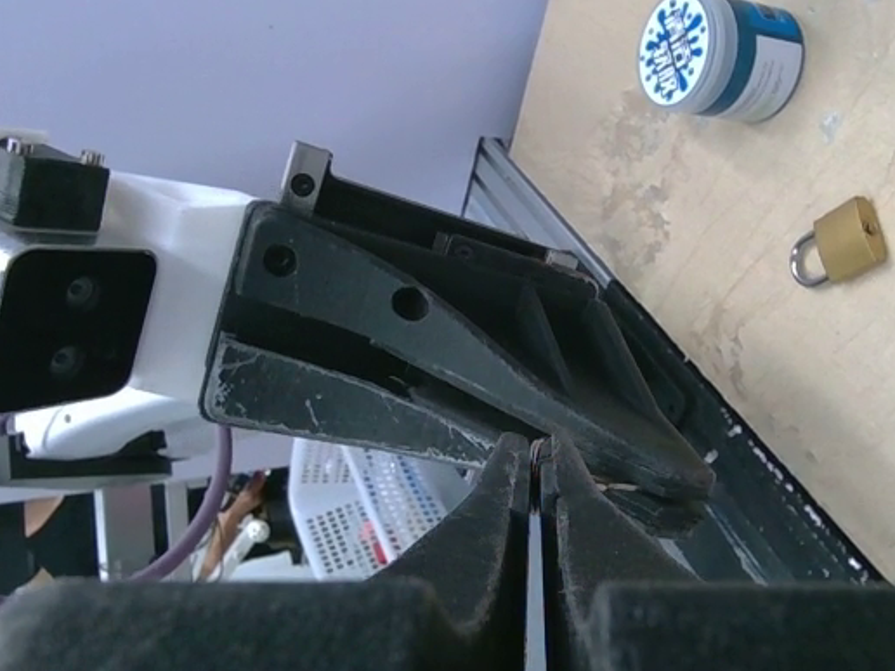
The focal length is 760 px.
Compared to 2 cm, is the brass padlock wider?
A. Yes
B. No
A
